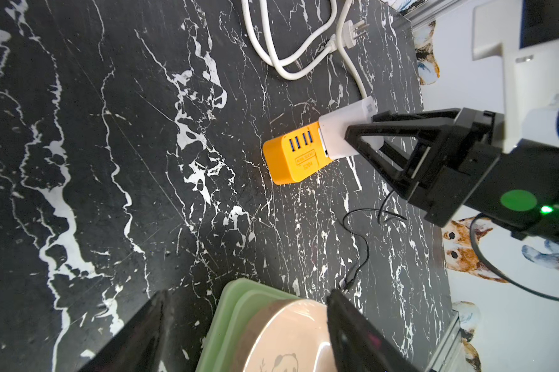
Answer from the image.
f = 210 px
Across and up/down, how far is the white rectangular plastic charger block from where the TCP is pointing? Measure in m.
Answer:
Right by 0.107 m and up by 0.050 m.
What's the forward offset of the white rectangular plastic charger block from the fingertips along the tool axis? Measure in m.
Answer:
0.152 m.
